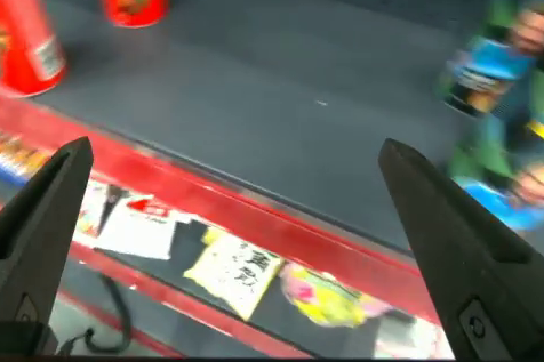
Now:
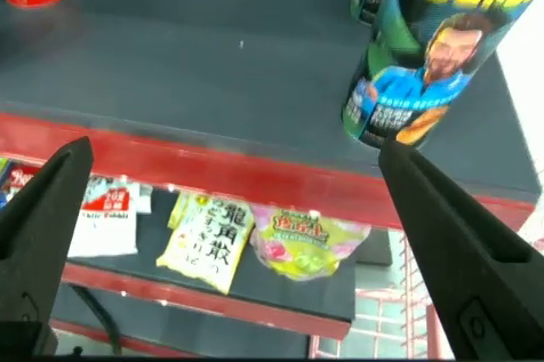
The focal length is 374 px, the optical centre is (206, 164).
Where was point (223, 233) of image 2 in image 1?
[254, 261]
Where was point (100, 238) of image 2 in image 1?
[136, 238]
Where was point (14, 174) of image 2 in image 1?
hidden
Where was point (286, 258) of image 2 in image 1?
[312, 301]
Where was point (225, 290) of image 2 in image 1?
[246, 317]
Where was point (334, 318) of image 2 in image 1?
out of view
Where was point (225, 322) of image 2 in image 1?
[236, 341]
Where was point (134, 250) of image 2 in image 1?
[166, 257]
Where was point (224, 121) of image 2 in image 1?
[288, 183]
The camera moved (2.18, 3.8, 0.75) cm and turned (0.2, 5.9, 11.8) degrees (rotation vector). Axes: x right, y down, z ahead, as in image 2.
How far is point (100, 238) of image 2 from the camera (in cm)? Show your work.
Same point in image 1: (136, 238)
Lens distortion: small
Without the rotation = (136, 238) rotated by (-0.2, -5.9, -11.8) degrees = (113, 258)
Shift in y = 258 - 238 = 20 px
Pixels from centre = 258 - 164 = 94 px
Depth = (focal length * move down - pixels from centre * move ahead) / shift = (374 * 3.8 - 94 * 0.75) / 20 = (1421.2 - 70.5) / 20 = 1350.7 / 20 = 67.5 cm
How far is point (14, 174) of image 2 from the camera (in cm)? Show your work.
Same point in image 1: hidden, so can't triangulate
Depth ~ 73.7 cm
